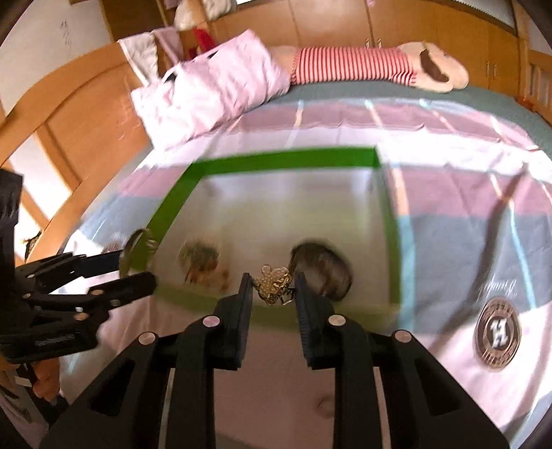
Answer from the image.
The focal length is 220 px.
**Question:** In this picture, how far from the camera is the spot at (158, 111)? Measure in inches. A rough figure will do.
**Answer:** 23 in

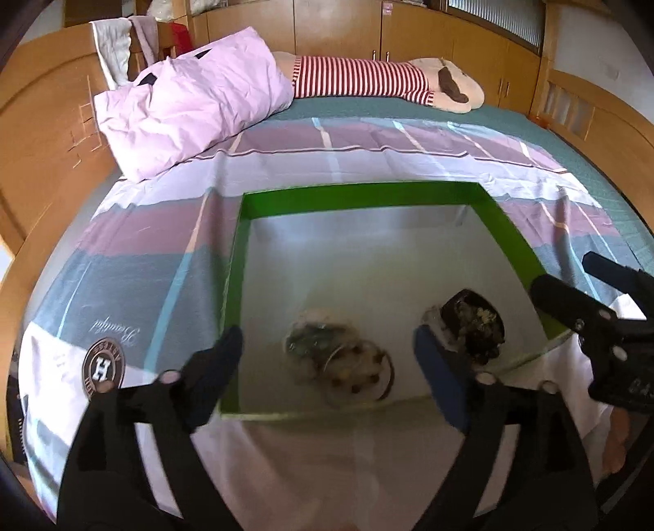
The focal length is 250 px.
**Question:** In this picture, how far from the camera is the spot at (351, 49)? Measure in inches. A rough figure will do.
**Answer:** 32 in

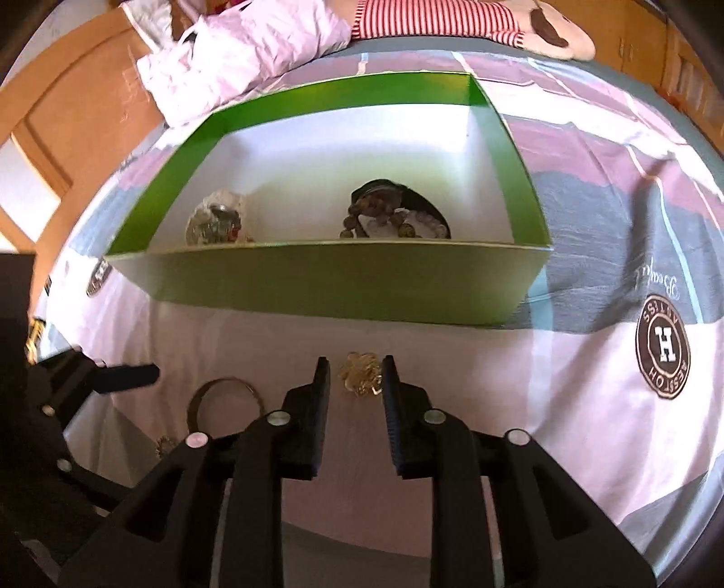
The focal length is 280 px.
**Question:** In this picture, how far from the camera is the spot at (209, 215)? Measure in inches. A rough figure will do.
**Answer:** 8 in

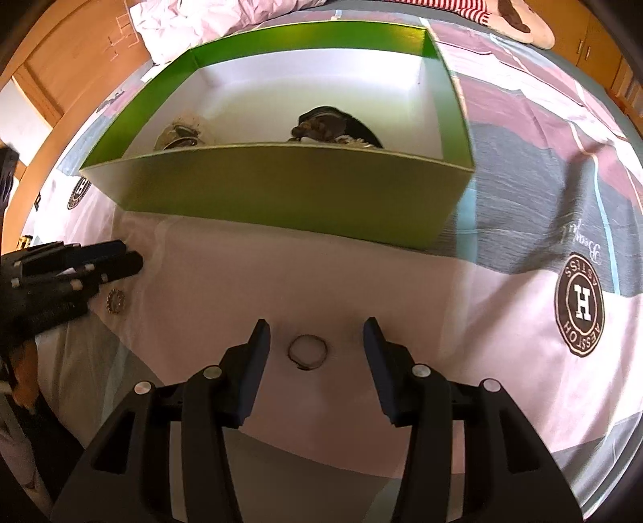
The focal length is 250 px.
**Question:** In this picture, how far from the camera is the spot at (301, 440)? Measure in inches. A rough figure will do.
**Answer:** 4 in

